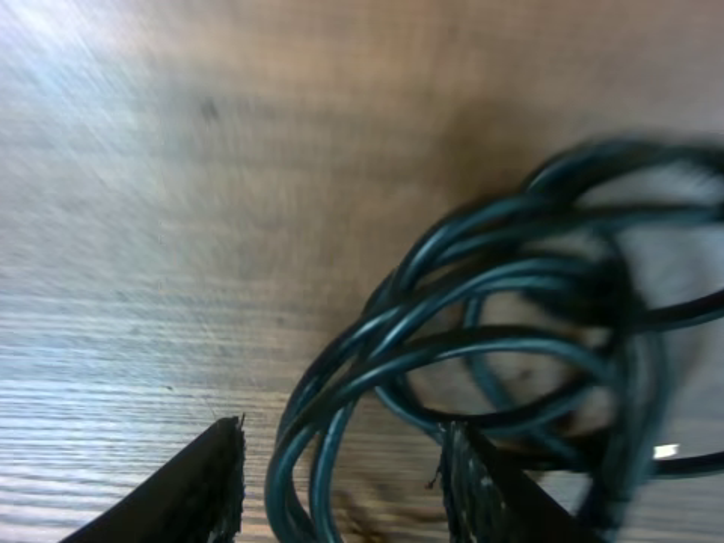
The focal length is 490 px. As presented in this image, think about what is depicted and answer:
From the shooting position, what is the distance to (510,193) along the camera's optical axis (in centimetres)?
13.1

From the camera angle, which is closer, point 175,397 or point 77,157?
point 77,157

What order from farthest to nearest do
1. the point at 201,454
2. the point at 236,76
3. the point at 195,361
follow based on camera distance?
the point at 195,361 > the point at 236,76 > the point at 201,454

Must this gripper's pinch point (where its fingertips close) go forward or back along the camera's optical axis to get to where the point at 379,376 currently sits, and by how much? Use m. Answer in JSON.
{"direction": "forward", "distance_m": 0.027}

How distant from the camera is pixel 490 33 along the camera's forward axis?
12.2 cm

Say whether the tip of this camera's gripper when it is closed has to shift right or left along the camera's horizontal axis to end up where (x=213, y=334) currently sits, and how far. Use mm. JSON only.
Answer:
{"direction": "left", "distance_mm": 40}

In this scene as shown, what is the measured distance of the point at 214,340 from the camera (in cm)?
14.0

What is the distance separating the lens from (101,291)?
0.133m

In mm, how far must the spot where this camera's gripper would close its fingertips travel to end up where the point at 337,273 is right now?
54

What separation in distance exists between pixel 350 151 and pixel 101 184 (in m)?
0.065

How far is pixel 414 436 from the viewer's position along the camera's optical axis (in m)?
0.155

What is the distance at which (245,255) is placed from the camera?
0.134m

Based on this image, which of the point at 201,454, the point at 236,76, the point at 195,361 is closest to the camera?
the point at 201,454

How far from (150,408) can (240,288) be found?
0.047 m

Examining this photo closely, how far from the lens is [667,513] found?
17.3cm

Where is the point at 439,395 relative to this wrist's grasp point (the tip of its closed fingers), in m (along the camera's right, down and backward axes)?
(0.027, 0.004, -0.056)

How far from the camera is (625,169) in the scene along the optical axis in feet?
0.433

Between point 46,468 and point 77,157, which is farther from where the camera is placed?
point 46,468

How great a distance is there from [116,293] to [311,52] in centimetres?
8.3

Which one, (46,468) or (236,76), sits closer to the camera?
(236,76)

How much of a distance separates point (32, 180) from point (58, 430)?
75 mm

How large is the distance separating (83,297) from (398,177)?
9.3 cm

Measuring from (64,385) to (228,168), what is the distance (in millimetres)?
81

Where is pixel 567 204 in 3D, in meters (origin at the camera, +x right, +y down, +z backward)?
(0.055, -0.018, -0.132)

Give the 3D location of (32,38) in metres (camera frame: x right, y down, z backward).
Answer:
(-0.078, -0.055, -0.114)

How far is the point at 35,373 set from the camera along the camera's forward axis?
0.138 m

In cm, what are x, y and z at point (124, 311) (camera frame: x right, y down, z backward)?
(-6.7, 1.1, -13.5)
